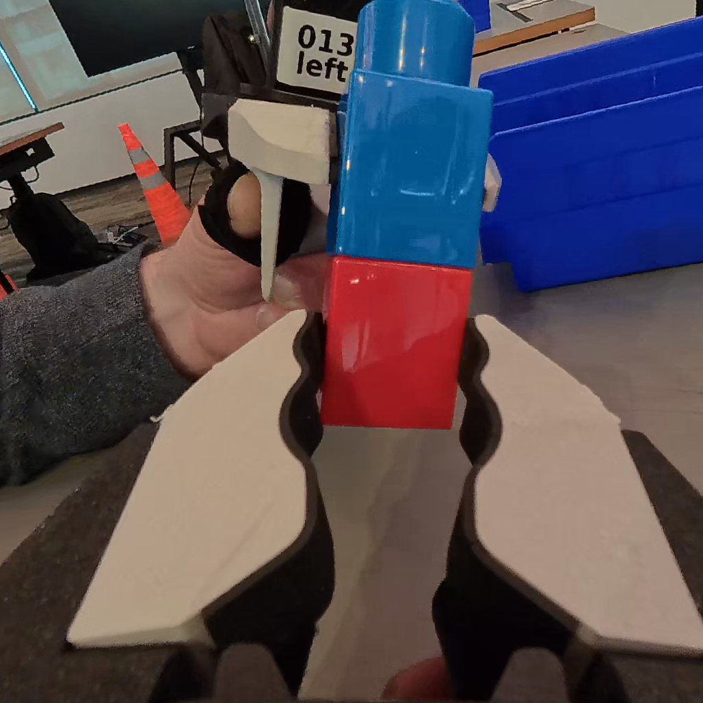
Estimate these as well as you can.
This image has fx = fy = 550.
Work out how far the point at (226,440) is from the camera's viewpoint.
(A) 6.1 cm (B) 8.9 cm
(B)
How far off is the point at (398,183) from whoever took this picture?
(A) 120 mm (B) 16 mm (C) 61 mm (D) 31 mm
(A)
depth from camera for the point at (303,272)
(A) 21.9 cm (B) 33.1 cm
(A)
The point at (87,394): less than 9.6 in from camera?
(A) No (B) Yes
(A)
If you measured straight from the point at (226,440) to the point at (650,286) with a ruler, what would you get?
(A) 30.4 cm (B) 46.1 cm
(A)
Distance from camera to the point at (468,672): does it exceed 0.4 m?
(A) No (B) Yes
(A)
